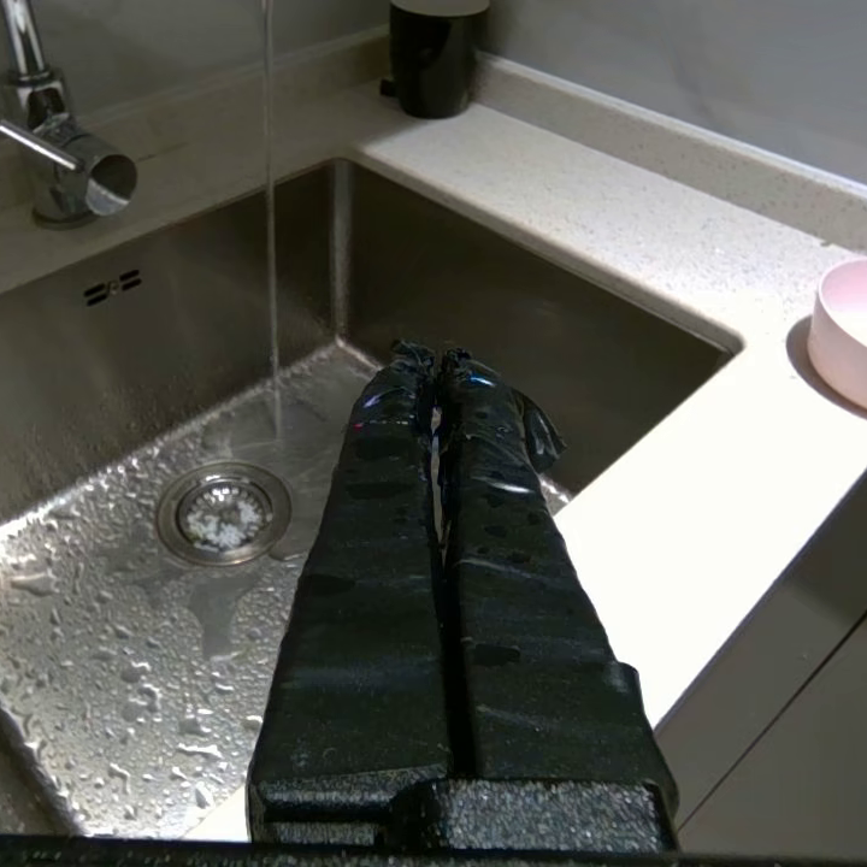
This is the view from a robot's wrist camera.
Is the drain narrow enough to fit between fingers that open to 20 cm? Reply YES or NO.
YES
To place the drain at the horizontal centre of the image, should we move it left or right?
right
